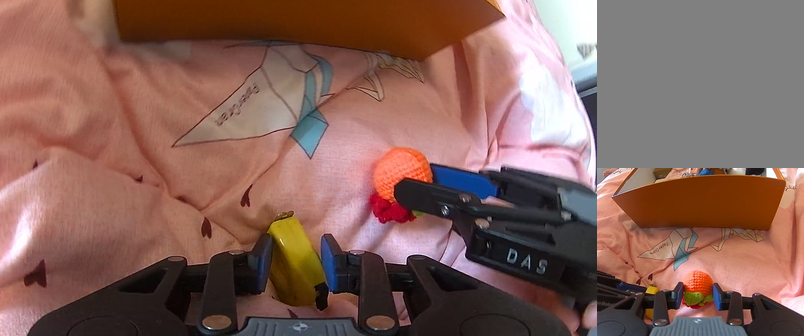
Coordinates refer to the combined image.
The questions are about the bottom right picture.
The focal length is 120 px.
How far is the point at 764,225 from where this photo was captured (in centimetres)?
20.6

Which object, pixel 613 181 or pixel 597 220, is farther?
pixel 613 181

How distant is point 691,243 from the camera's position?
23.5cm

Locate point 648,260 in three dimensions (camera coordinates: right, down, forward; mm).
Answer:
(-105, 17, 242)

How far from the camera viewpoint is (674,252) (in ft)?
0.774

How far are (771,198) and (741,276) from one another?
0.121m

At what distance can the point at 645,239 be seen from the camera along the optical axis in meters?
0.258

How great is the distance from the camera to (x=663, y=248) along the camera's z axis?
246 millimetres

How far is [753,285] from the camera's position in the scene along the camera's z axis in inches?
6.54

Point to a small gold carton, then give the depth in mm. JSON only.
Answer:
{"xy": [664, 171], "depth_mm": 295}

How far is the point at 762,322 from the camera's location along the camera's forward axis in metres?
0.051

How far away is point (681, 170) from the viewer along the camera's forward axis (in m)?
0.270

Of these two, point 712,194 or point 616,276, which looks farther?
point 616,276

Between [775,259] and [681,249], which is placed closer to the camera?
[775,259]

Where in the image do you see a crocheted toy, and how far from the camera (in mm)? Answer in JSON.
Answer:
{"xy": [698, 283], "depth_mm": 136}

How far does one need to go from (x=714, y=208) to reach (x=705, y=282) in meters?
0.118

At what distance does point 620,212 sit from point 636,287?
19.6cm

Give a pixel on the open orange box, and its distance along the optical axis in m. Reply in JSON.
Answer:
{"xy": [700, 201], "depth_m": 0.180}

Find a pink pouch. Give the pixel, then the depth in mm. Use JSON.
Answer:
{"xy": [683, 170], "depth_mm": 266}

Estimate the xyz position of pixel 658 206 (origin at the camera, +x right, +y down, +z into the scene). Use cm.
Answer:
(-7.3, -8.0, 20.3)

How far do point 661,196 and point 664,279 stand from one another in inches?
5.67

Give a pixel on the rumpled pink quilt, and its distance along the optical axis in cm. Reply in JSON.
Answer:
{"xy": [768, 260], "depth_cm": 18.7}
